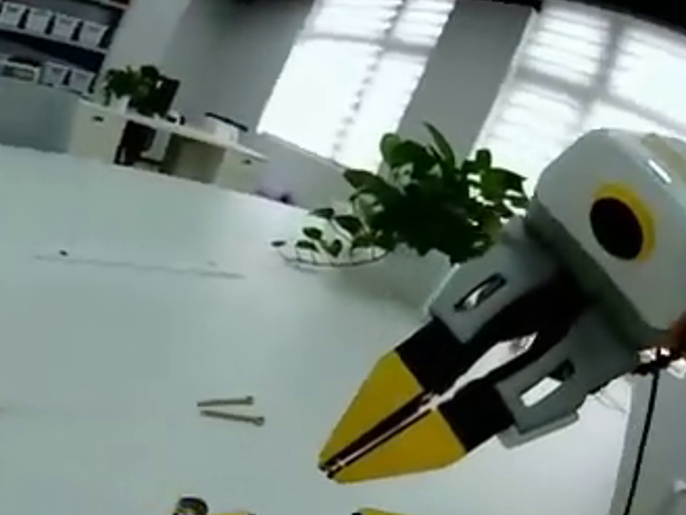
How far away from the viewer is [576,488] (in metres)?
0.46

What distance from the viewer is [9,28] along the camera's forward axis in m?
3.24

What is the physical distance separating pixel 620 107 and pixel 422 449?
9.120 ft

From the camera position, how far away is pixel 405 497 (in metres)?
0.31

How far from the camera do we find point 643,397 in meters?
1.82

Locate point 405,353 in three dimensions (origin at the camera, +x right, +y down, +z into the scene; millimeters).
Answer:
(24, 35, 160)

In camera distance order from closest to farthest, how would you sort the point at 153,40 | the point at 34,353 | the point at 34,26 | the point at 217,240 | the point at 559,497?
the point at 34,353
the point at 559,497
the point at 217,240
the point at 34,26
the point at 153,40

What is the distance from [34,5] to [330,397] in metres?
5.36

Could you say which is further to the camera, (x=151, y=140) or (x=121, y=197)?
(x=151, y=140)

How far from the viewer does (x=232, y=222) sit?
91.2 centimetres

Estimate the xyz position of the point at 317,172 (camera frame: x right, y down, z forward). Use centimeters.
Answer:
(-19.8, -71.7, 364.8)

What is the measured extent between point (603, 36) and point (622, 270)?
3041 mm

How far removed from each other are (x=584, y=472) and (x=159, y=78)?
12.829 feet

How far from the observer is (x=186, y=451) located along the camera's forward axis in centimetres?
25.6

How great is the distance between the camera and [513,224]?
182 millimetres

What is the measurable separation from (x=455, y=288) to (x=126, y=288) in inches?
14.71

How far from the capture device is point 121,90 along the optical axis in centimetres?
290.6

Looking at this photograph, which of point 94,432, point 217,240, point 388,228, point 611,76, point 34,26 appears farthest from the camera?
point 34,26

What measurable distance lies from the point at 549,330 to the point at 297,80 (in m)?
4.35

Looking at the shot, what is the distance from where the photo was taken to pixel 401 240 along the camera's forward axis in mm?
837

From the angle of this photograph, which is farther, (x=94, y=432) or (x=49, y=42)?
(x=49, y=42)

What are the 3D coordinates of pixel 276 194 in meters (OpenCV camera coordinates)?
(-0.587, -0.568, 3.914)

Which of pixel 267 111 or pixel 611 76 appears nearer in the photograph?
pixel 611 76
